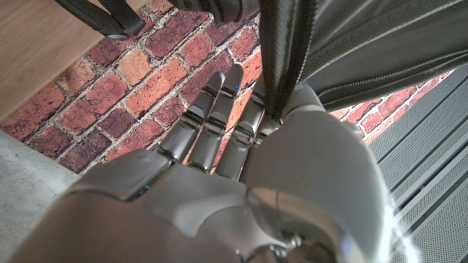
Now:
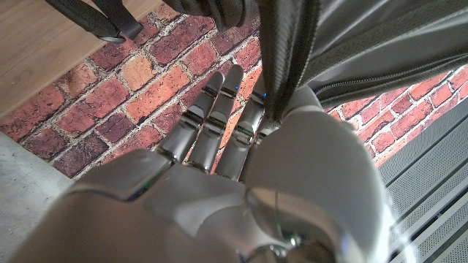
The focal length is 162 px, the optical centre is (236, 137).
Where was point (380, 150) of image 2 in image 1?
[369, 131]
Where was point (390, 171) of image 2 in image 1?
[379, 149]
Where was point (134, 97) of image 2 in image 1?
[133, 92]
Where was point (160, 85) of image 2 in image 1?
[158, 79]
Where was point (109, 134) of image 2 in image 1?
[111, 129]
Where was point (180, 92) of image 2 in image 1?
[178, 84]
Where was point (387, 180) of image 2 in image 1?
[377, 158]
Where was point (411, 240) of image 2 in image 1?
[399, 210]
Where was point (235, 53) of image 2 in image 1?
[230, 43]
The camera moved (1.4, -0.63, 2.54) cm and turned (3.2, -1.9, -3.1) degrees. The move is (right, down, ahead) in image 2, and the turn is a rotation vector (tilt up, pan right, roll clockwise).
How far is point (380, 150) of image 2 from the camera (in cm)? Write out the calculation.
In image 1: (369, 131)
Lens distortion: small
With the camera's turn undone = (369, 131) rotated by (-3.2, 1.9, 3.1) degrees = (378, 148)
Disparity in x = 378 - 380 = -2 px, too small to triangulate
Depth by eye ≈ 64.4 cm
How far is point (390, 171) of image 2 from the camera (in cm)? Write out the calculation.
In image 1: (379, 149)
Lens distortion: small
With the camera's turn undone = (379, 149) rotated by (-3.2, 1.9, 3.1) degrees = (389, 167)
Disparity in y = 167 - 171 = -4 px, too small to triangulate
Depth by eye ≈ 118.4 cm
